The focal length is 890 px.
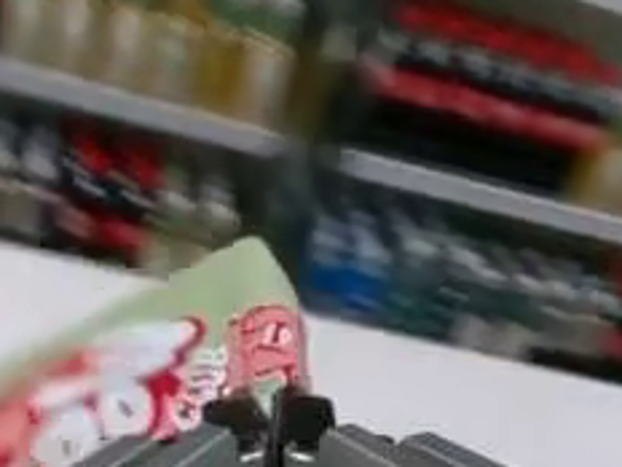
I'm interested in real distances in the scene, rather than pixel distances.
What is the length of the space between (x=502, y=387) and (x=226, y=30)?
0.810 m

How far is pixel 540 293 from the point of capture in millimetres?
1596

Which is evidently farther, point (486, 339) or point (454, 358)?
point (486, 339)

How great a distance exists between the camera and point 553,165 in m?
1.540

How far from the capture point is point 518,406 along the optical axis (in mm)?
670

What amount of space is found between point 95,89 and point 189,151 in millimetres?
324

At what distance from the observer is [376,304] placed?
1.532 metres

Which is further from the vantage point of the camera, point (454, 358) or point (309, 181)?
point (309, 181)

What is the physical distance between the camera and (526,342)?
5.341ft

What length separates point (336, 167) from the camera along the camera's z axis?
133.3 cm

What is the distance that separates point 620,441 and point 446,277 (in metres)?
0.870

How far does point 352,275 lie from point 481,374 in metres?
0.806

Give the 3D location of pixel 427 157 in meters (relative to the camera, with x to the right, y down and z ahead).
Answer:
(0.186, -0.125, 1.467)

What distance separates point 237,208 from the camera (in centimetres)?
146.6

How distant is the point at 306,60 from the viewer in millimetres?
1321

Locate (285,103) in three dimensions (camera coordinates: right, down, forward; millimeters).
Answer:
(-42, -200, 1358)

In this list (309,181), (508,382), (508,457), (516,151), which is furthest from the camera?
(516,151)
